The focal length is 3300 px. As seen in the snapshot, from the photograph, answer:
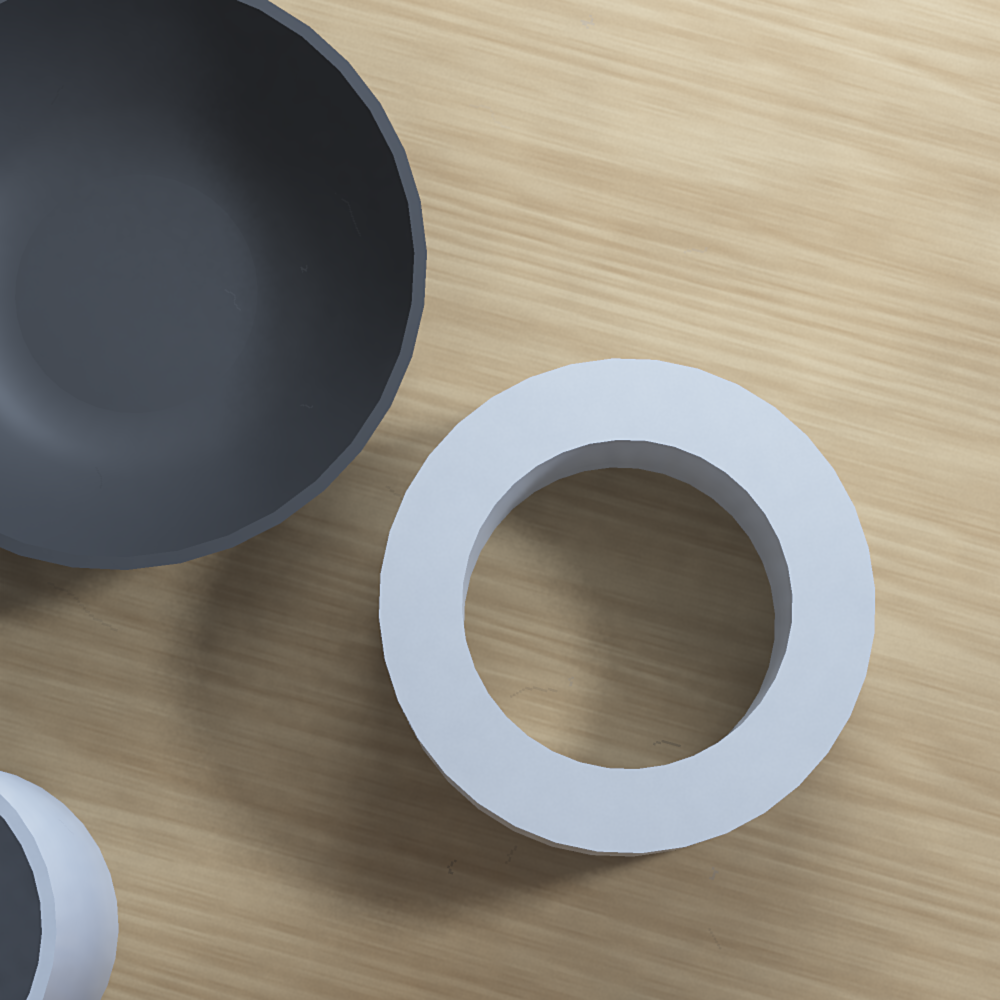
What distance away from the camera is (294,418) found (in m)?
0.798

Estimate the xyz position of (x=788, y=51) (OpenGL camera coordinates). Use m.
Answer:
(0.072, 0.112, -0.824)

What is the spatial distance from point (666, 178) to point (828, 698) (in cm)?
14.5

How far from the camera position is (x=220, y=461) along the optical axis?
2.623 feet

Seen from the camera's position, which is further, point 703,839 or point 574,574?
point 574,574

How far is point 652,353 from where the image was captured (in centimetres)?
81.4

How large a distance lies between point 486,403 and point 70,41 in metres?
0.139

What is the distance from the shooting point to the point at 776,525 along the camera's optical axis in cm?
76.1

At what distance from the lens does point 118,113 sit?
813mm

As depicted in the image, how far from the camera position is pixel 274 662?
80.5 cm

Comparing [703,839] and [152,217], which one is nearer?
[703,839]

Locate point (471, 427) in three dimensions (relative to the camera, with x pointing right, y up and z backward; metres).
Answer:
(-0.007, 0.017, -0.763)

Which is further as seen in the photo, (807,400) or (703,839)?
(807,400)

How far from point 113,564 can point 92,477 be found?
4.0 cm

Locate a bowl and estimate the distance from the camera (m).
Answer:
(190, 275), 0.812 m

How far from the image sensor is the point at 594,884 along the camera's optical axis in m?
0.798

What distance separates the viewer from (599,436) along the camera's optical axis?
2.504ft

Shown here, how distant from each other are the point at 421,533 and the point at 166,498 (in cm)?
7.1
